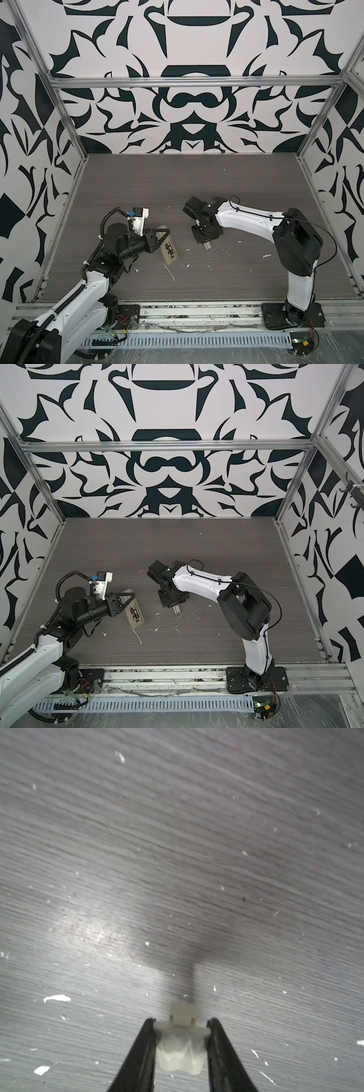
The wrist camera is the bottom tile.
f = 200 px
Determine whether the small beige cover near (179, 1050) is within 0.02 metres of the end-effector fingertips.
yes
